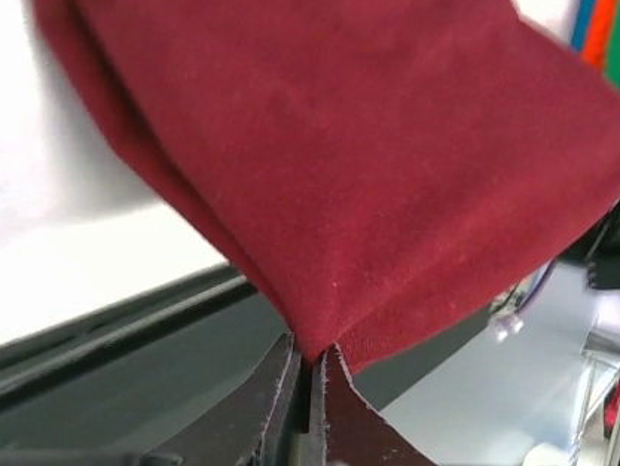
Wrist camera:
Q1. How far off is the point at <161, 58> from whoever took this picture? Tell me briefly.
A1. 19.5 centimeters from the camera.

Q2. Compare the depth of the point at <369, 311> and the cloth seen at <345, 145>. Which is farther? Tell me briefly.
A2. The farther one is the cloth seen at <345, 145>.

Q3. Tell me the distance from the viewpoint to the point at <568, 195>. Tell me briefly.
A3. 25.4 centimeters, roughly.

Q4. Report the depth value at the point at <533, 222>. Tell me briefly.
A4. About 23.6 centimeters.

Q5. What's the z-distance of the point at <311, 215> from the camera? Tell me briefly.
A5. I'd estimate 17.4 centimeters.

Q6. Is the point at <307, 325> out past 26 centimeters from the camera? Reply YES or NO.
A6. NO

